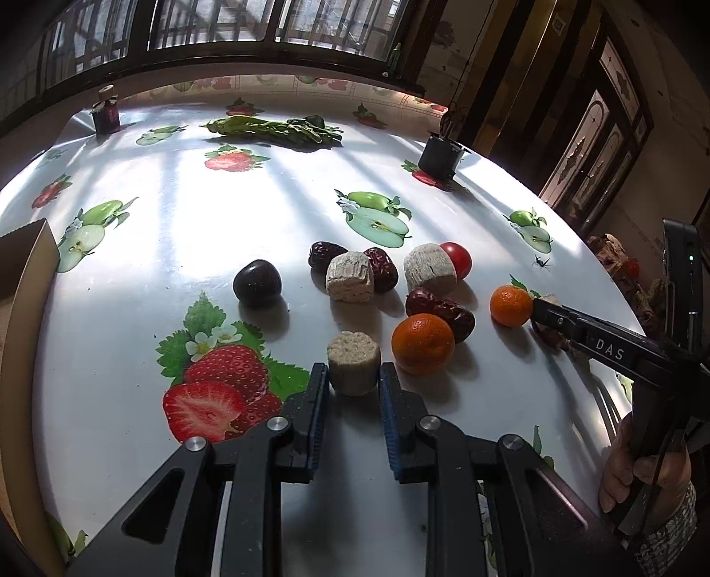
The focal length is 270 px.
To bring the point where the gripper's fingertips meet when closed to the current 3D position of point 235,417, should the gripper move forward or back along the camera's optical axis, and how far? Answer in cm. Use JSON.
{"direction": "back", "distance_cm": 2.5}

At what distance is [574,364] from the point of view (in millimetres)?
187

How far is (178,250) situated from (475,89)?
1.540 m

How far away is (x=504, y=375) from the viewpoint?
160 mm

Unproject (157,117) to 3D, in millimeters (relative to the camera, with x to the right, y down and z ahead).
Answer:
(-378, -350, 333)

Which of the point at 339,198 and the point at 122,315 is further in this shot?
the point at 339,198

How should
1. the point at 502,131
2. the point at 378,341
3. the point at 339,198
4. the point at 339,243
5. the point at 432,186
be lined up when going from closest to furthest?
1. the point at 378,341
2. the point at 339,243
3. the point at 339,198
4. the point at 432,186
5. the point at 502,131

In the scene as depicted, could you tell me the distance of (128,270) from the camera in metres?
0.133

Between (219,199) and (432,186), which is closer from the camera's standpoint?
(219,199)

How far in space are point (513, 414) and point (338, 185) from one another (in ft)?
0.832

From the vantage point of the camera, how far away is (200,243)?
0.540 feet

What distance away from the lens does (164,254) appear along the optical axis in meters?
0.150

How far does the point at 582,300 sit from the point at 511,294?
206 millimetres

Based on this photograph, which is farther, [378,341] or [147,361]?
[378,341]

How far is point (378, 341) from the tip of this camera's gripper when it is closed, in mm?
29

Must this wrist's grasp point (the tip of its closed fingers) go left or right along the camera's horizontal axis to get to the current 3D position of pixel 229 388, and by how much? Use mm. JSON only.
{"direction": "left", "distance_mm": 58}

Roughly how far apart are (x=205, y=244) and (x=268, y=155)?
0.176m

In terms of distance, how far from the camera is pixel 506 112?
35.43 inches

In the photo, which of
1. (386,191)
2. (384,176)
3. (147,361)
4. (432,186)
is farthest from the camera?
(432,186)

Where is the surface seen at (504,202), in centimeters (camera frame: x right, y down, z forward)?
(25.0, -16.1, 38.4)

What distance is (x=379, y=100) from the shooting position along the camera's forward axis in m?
0.488

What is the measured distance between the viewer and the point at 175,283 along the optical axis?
0.139 m

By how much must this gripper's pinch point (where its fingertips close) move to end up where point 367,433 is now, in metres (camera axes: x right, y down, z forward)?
(0.007, 0.029, -0.013)

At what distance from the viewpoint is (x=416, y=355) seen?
131 millimetres

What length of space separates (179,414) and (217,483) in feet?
0.170

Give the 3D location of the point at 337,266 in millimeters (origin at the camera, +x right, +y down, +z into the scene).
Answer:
(-9, -18, 151)

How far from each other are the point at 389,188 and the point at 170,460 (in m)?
0.306
